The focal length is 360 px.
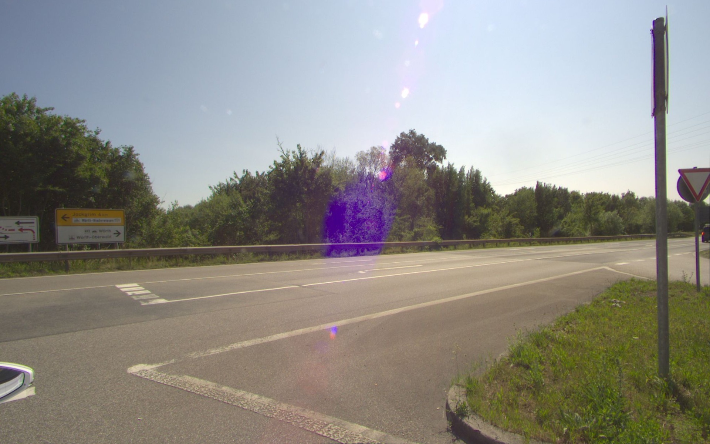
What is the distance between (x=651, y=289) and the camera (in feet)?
28.0

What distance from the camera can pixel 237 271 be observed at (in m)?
13.6

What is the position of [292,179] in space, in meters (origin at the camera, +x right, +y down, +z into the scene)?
(-3.96, -3.00, 22.94)

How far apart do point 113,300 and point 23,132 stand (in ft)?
37.6

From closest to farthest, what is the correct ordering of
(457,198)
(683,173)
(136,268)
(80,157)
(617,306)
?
(617,306)
(683,173)
(136,268)
(80,157)
(457,198)

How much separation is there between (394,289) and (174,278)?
7.18 metres

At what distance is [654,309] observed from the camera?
6.52m

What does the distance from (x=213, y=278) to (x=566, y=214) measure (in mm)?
78308

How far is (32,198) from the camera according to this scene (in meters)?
16.3

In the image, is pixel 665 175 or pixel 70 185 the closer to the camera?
pixel 665 175

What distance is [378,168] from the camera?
5437 cm

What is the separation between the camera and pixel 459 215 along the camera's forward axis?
52752mm

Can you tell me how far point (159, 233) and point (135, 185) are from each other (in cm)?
303

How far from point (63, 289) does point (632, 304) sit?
42.1ft

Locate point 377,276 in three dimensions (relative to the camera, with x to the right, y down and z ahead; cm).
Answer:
(73, 154, 1211)

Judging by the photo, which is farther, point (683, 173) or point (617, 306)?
point (683, 173)

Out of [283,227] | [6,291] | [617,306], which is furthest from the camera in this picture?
[283,227]

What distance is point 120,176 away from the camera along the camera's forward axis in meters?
19.8

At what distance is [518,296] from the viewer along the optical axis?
327 inches

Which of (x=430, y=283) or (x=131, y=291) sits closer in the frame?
(x=131, y=291)

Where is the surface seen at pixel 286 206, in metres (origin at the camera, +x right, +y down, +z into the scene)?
(-4.52, -1.42, 23.60)

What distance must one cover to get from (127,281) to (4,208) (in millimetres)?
10856

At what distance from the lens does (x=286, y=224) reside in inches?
976
